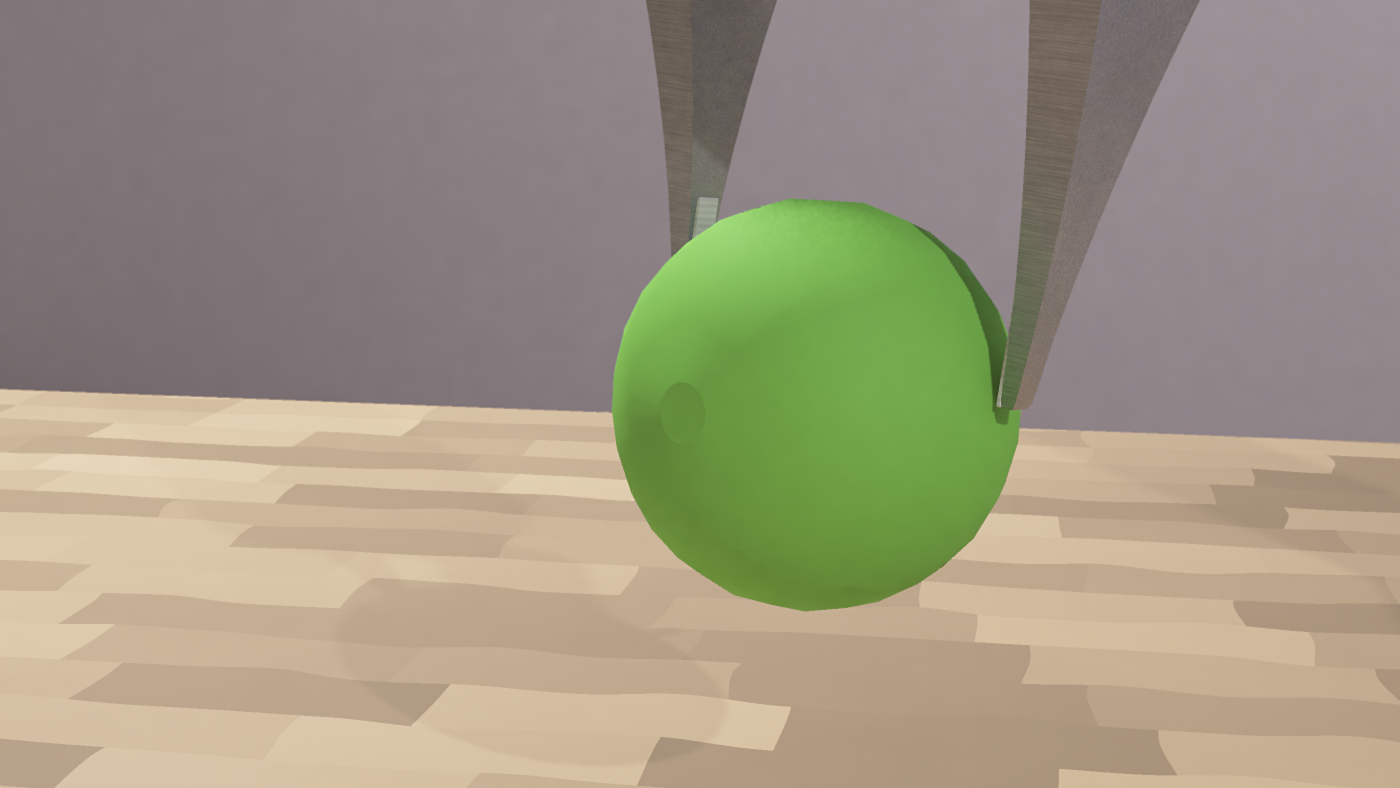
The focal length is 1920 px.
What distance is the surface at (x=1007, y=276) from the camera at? About 295.2 cm
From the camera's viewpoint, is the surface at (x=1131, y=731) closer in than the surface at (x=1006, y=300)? Yes
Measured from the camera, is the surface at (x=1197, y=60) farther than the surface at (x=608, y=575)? Yes
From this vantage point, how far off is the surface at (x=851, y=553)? About 33.3 cm
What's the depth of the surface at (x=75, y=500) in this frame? About 64.6 cm
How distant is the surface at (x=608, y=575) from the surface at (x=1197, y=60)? About 238.8 cm
